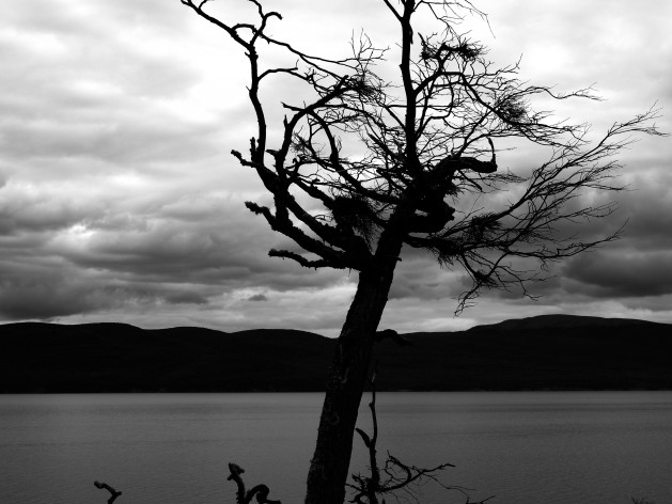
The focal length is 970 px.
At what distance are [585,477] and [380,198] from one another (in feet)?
208

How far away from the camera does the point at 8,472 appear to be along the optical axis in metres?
79.0

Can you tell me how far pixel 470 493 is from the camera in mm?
58109

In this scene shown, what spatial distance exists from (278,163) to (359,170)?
0.88m

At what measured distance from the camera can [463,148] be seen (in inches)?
362

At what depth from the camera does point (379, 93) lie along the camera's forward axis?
364 inches

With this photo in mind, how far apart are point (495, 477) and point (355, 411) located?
208ft

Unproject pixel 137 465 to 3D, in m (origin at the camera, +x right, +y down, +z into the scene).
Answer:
(-16.19, 17.37, 82.30)

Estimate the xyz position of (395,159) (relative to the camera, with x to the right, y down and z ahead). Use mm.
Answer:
(582, -894, 9277)

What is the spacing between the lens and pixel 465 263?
9.70 m

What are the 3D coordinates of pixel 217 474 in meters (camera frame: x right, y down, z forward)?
(-8.50, 16.07, 72.51)

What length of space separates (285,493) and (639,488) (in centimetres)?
2227

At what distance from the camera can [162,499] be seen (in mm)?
58654

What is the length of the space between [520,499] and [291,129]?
51.5 meters

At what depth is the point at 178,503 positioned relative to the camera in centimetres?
5658

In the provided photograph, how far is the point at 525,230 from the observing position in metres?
9.41

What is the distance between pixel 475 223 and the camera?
31.0 ft
